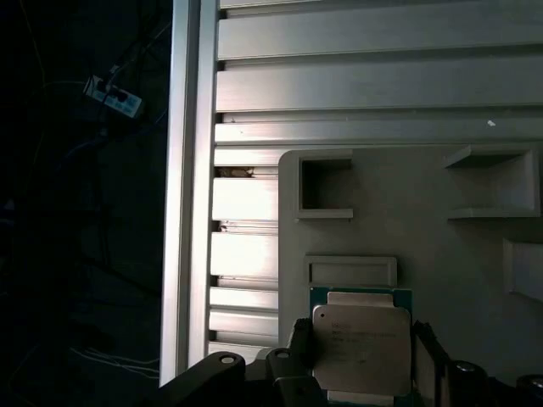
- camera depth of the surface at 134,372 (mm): 1129
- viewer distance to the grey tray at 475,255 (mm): 201
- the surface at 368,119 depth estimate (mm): 224
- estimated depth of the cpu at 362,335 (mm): 134
